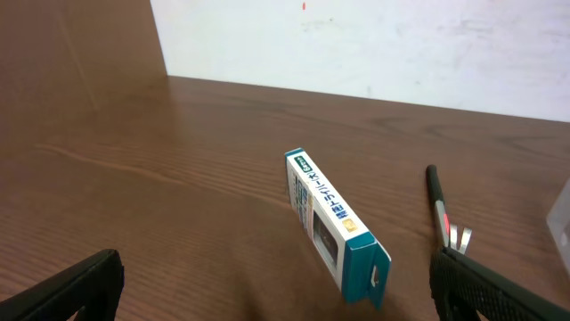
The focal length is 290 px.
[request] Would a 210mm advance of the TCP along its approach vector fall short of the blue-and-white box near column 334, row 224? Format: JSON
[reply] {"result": false}
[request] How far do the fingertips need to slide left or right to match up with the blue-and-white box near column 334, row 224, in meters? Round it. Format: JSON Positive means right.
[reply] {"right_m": 0.04}
